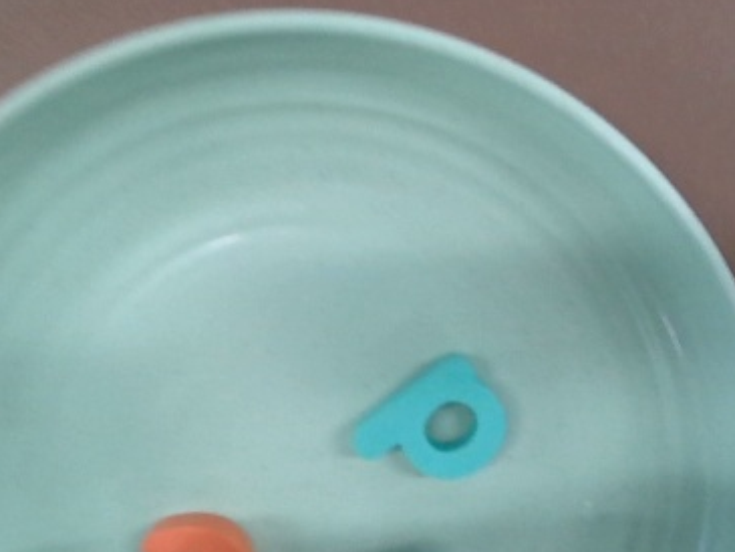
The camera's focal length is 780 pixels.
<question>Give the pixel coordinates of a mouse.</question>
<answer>I don't see the mouse anywhere in the frame.</answer>
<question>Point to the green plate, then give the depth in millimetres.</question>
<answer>(282,93), 164 millimetres</answer>
